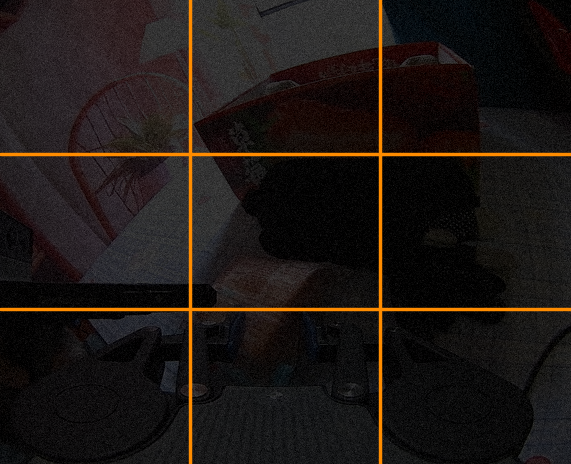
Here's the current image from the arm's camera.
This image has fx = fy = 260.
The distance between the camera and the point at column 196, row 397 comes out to 5.3 centimetres.
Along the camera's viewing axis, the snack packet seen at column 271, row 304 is 14.9 centimetres out.
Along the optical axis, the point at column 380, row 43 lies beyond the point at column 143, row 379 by 135.6 centimetres.
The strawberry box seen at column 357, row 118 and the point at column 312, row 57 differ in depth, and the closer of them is the strawberry box seen at column 357, row 118.
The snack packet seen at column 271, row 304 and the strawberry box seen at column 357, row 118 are 17.6 centimetres apart.
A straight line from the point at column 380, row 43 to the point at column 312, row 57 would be 54.0 centimetres long.
